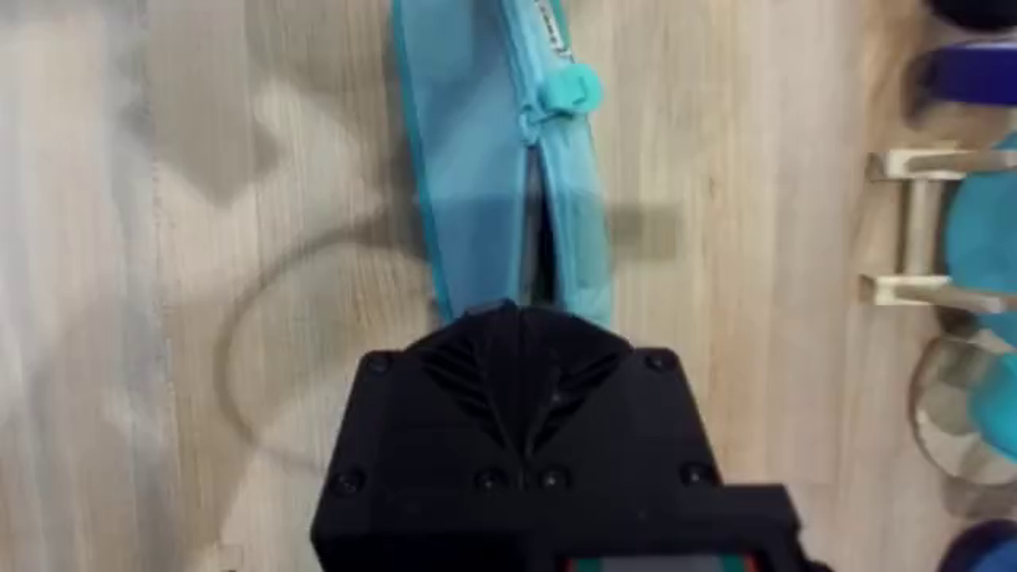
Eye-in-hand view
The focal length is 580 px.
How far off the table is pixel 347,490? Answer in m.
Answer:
0.208
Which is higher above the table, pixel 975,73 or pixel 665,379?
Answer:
pixel 665,379
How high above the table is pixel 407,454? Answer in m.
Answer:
0.201
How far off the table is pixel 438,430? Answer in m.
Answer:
0.195
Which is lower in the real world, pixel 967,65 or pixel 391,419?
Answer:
pixel 967,65
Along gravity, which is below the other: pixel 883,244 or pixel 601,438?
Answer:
pixel 883,244
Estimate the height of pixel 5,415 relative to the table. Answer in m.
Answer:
0.000
